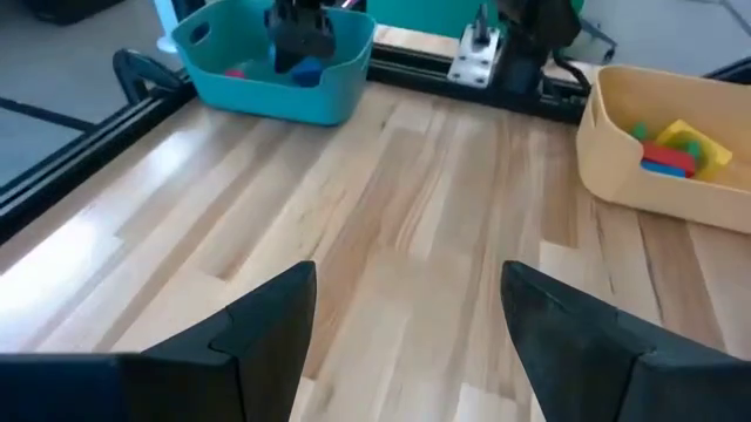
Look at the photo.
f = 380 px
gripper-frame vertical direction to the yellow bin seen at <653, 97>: Up.
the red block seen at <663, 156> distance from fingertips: 0.381 m.
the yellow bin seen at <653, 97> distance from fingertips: 0.424 m.
